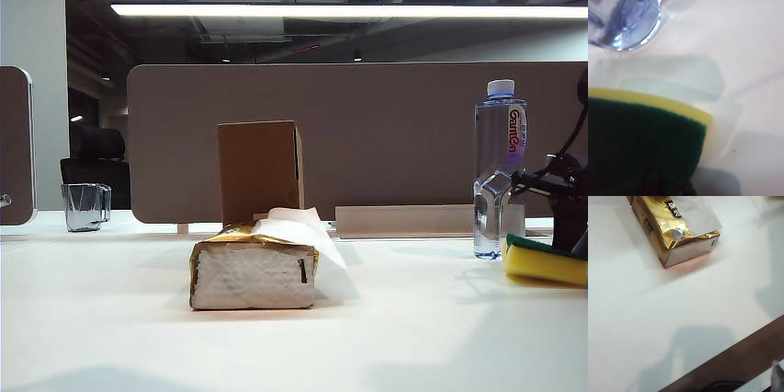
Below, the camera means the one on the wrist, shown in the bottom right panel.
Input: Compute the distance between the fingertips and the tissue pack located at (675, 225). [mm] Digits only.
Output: 356
